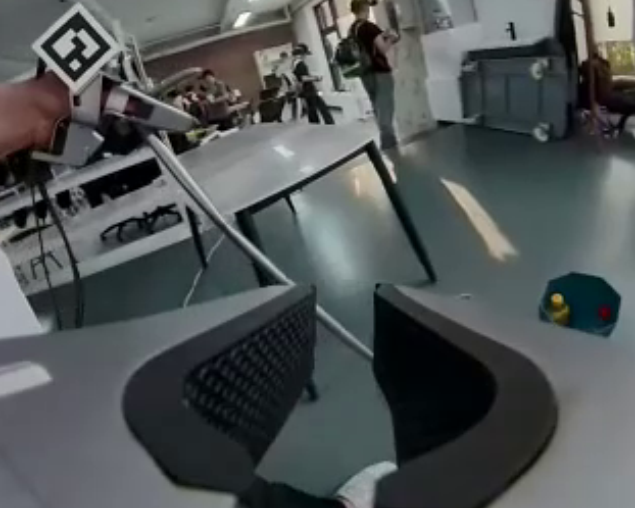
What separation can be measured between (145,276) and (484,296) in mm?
1984

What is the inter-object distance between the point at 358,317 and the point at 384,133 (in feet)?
7.394

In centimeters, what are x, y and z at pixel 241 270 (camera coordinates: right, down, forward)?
(-42.5, 10.1, 181.1)

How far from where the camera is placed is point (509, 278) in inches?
46.42

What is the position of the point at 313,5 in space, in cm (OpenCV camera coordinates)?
(-13.1, -389.5, 385.4)

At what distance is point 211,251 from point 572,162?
2.425m

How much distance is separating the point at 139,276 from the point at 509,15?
12.042 feet

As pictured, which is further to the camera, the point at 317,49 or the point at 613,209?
the point at 317,49

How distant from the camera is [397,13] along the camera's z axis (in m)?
2.372

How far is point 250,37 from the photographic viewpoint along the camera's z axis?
160.73 inches

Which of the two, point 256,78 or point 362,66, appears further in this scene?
point 256,78

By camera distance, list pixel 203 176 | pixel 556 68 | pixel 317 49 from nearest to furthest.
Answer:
pixel 203 176 < pixel 556 68 < pixel 317 49

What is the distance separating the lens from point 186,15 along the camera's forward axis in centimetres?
360.1

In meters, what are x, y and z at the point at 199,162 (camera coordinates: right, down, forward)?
(-0.540, -0.385, 1.319)

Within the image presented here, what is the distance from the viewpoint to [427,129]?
3.160m

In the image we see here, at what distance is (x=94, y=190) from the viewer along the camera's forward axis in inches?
114.26

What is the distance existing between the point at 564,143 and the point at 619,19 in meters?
1.033

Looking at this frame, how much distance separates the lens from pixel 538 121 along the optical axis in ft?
6.279

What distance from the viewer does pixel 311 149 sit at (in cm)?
100.0

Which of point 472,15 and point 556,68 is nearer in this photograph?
point 556,68

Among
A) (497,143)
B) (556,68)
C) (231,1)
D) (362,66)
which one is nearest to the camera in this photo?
(556,68)

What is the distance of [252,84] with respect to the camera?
4.466 meters

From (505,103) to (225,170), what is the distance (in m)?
2.352
